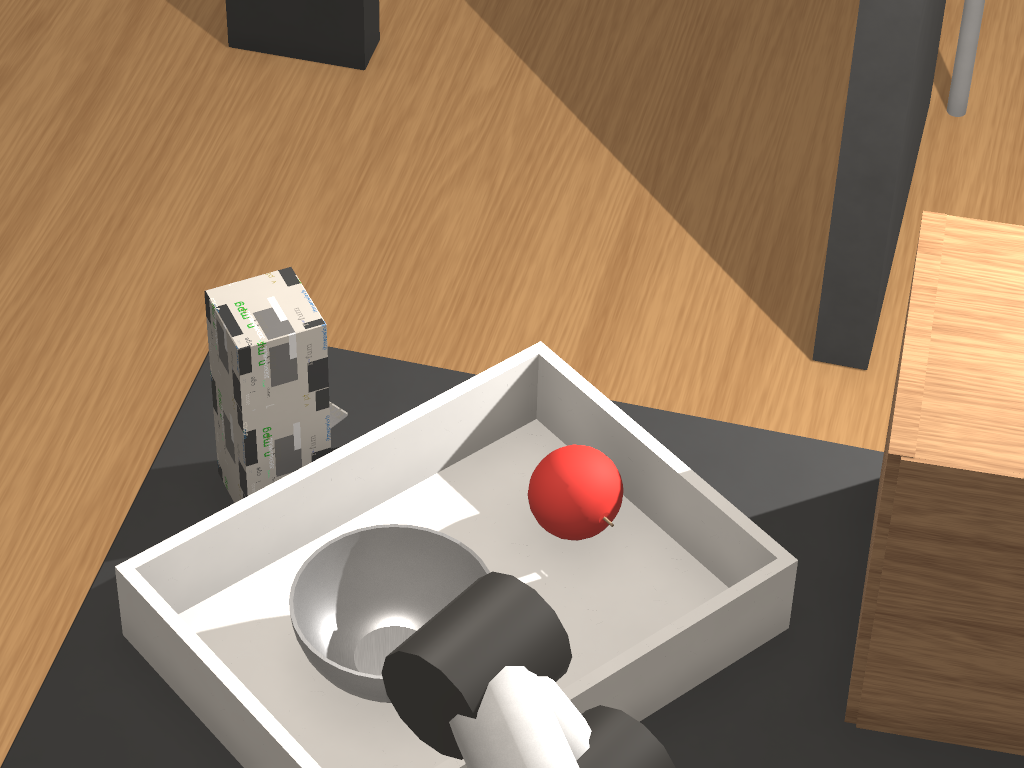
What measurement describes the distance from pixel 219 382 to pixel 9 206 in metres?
1.732

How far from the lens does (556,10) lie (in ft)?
13.318

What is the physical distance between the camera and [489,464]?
2155mm

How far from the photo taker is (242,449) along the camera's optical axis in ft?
6.701

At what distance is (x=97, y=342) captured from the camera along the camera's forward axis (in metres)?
3.506

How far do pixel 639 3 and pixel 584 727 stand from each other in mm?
2542

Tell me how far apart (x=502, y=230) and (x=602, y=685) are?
6.010 ft

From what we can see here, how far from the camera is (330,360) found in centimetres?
224.3

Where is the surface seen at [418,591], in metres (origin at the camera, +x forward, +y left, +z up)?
(2.029, 0.070, -0.156)

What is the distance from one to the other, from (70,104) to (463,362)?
0.778 metres

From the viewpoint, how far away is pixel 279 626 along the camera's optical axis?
2026 millimetres

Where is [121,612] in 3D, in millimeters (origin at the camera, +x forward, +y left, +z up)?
(2001, 289, -169)

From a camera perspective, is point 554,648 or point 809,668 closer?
point 554,648

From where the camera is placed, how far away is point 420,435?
210.3 centimetres

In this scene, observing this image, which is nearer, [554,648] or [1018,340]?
[554,648]

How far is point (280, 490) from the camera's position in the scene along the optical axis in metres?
2.028
